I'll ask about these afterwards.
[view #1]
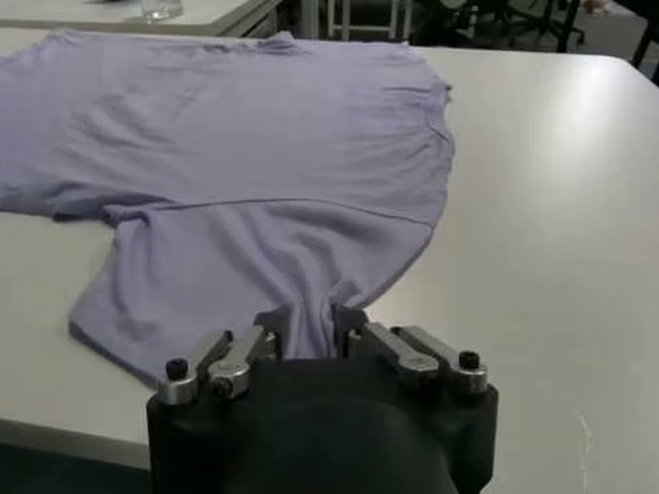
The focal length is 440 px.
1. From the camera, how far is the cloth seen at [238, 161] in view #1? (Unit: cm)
About 34.9 centimeters.
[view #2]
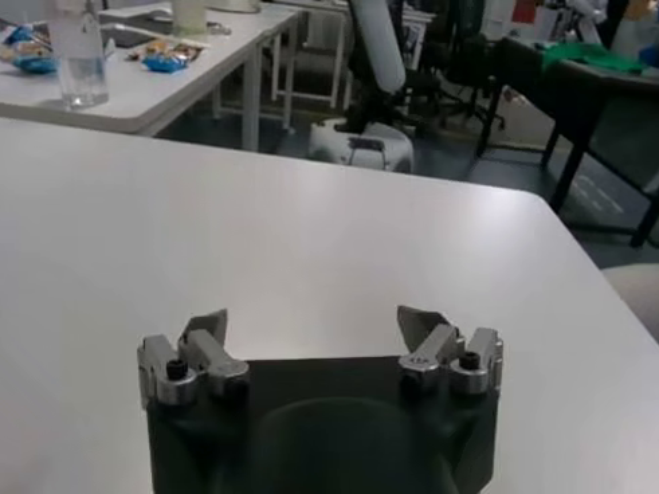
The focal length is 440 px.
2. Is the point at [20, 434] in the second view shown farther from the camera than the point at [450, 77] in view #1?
No.
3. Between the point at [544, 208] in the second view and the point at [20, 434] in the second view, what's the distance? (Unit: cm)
About 56.3 centimeters.
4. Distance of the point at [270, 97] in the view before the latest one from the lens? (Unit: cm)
About 45.2 centimeters.
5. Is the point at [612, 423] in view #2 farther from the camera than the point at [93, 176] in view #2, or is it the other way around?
The point at [93, 176] in view #2.
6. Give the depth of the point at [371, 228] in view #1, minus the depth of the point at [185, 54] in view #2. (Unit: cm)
-73.6 centimeters.
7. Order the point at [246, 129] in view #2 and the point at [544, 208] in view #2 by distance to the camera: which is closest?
The point at [544, 208] in view #2.
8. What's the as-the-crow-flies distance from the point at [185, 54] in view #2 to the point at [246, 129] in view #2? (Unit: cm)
About 80.2 centimeters.
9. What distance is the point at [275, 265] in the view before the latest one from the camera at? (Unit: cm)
About 26.1 centimeters.
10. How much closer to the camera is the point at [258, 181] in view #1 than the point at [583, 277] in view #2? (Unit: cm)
10.7 centimeters.
